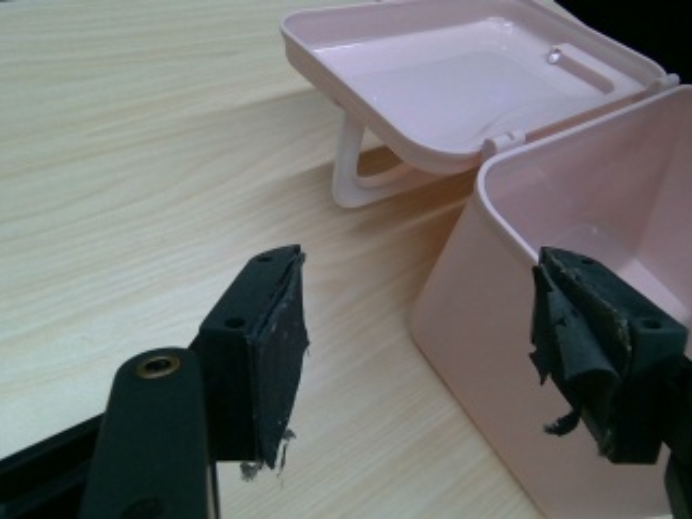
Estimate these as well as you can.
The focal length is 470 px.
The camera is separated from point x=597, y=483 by 190 mm.
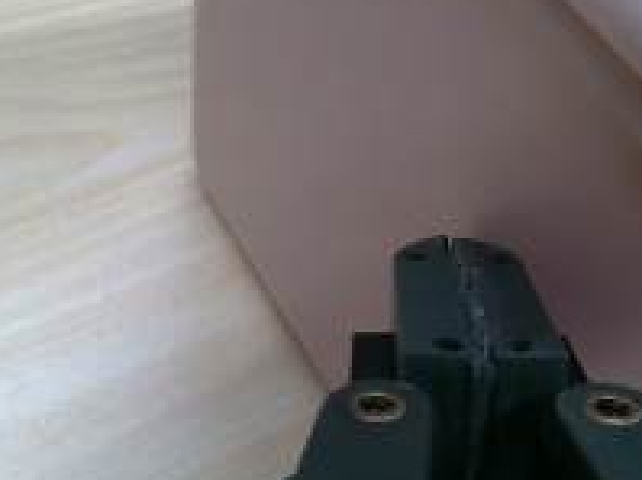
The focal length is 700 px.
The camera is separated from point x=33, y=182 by 204 mm.
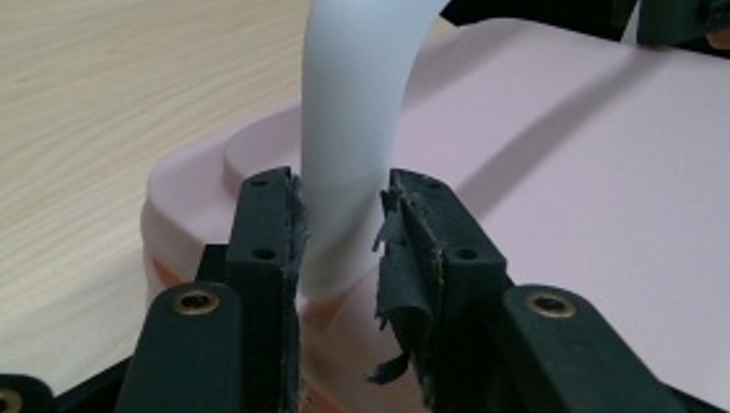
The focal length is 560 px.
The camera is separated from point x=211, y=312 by 68 mm.
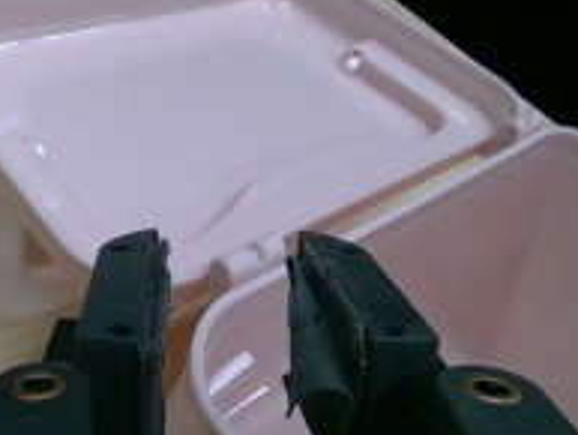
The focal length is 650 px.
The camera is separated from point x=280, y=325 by 192 mm.
